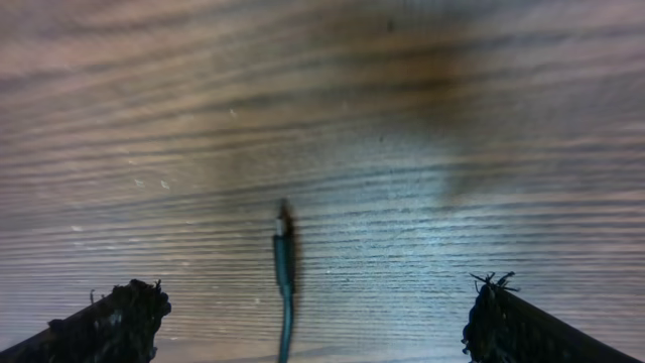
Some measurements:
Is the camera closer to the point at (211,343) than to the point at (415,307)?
No.
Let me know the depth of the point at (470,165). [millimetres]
About 111 millimeters.
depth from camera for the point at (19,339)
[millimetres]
About 224 millimeters.
